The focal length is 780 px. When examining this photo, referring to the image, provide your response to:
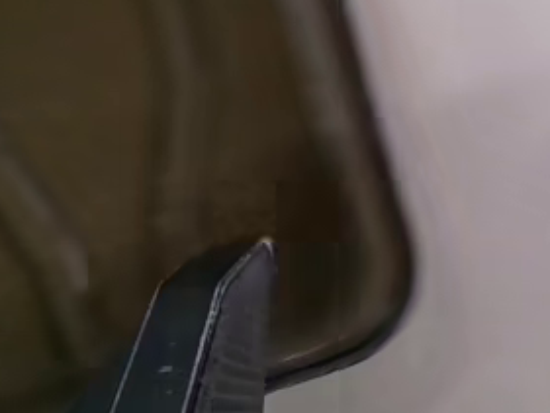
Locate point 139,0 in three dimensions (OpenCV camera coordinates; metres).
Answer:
(-0.020, -0.031, 0.117)

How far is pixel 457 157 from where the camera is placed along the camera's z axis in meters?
0.120

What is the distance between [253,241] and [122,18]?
0.128 feet

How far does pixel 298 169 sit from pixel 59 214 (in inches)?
1.39

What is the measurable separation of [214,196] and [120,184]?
0.045 ft

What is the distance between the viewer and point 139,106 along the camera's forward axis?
116 millimetres

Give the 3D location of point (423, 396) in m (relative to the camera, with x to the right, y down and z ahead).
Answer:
(0.021, 0.027, 0.110)

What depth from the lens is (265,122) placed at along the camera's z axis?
0.118 m

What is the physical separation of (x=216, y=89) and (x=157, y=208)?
2.0cm

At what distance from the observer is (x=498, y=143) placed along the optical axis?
0.122 m

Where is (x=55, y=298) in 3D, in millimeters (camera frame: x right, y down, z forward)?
(-31, 13, 112)

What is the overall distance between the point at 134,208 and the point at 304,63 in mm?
34

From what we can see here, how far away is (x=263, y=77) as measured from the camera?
0.118m

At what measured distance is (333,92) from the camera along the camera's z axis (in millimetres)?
119

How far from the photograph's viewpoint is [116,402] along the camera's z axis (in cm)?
6.6

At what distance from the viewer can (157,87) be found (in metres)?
0.117

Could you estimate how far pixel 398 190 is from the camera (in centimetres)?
11.8
